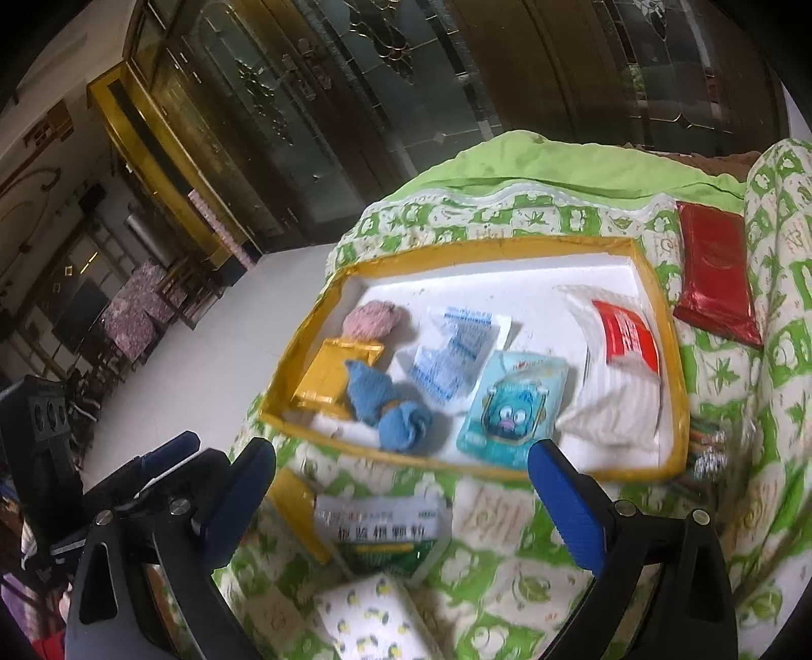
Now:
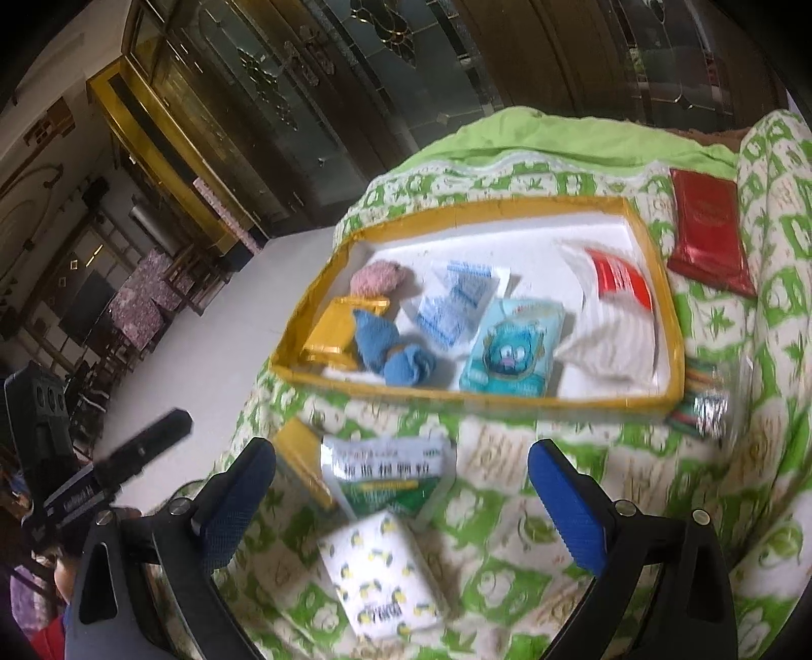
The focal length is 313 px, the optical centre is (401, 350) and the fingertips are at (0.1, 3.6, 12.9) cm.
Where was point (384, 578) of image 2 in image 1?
[381, 634]
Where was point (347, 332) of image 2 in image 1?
[340, 381]
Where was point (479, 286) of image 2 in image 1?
[479, 337]
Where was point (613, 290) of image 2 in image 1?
[621, 353]
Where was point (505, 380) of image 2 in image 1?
[504, 443]
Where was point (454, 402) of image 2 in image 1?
[451, 468]
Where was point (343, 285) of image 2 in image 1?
[335, 325]
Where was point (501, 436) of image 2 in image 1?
[498, 498]
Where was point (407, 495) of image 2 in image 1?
[403, 558]
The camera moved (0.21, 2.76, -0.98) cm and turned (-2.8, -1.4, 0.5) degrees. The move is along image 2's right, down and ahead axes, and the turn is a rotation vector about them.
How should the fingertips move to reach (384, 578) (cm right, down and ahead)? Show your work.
Same point in image 1: (381, 634)
Lens distortion: too large to triangulate
Depth ≈ 13.5 cm
Right of the camera ≈ -0.9 cm
Down from the camera ≈ 12.2 cm
Offset = (right, down, depth) − fingertips = (-0.9, 12.2, 13.5) − (0.1, 3.6, 12.9) = (-1.0, 8.6, 0.6) cm
Between the fingers? no
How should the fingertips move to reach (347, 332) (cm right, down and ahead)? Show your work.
Same point in image 1: (340, 381)
Lens distortion: small
Without the rotation = (340, 381) rotated by (2.8, 1.4, -0.5) degrees = (348, 366)
Shift in y = 366 − 332 = 34 px
Pixels from centre = 366 − 350 = 16 px
Depth = (focal length × move down − pixels from centre × move ahead) / shift = (313 × 2.76 − 16 × (-0.98)) / 34 = (863.88 − (-15.68)) / 34 = 879.56 / 34 = 25.9 cm
Right of the camera = (x − centre x) × depth / focal length = (347 − 401) × 25.9 / 313 = -4.5 cm
Down from the camera = (y − centre y) × depth / focal length = (332 − 350) × 25.9 / 313 = -1.5 cm
Offset = (right, down, depth) − fingertips = (-4.5, -1.5, 25.9) − (0.1, 3.6, 12.9) = (-4.6, -5.1, 13.0) cm
Between the fingers? no
